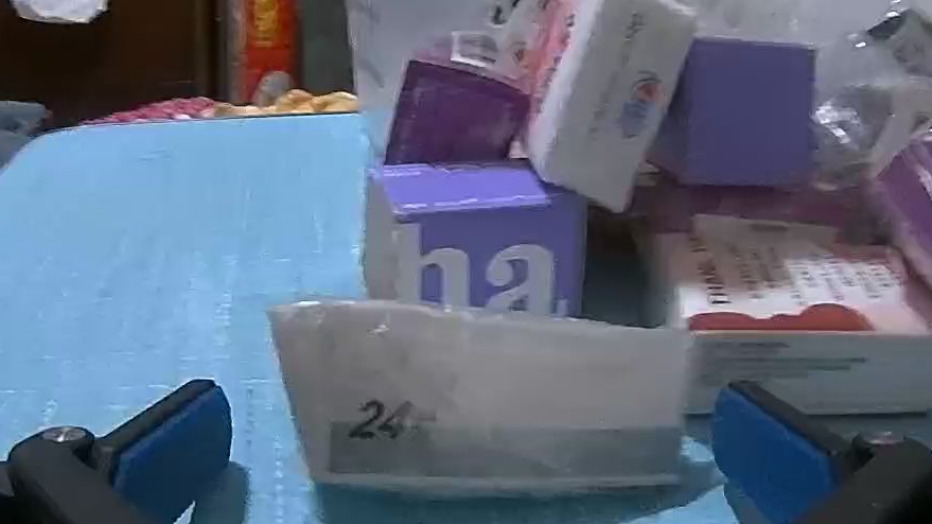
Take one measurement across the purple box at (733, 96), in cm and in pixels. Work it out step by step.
Physical size ≈ 3.9 cm
Edge pixels: (730, 186), (735, 40)
Size in pixels = √((735 - 730)² + (186 - 40)²) = 146 px
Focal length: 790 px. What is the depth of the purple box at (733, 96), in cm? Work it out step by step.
Depth = focal length · physical size / size in pixels = 790 · 3.9 / 146 = 21.1 cm
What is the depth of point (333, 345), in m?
0.133
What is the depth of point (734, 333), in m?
0.160
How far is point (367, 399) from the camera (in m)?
0.134
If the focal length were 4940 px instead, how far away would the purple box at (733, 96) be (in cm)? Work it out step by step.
Depth = focal length · physical size / size in pixels = 4940 · 3.9 / 146 = 132.0 cm
